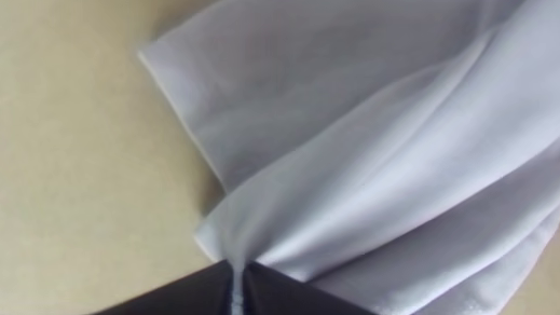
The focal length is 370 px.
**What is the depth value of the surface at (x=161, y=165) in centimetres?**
Close to 13.3cm.

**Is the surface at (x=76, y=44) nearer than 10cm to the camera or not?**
no

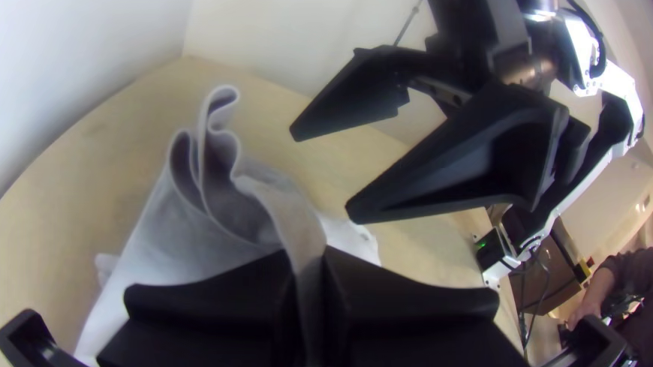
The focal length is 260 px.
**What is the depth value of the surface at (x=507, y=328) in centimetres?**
Close to 29.7cm.

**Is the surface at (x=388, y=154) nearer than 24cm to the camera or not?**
no

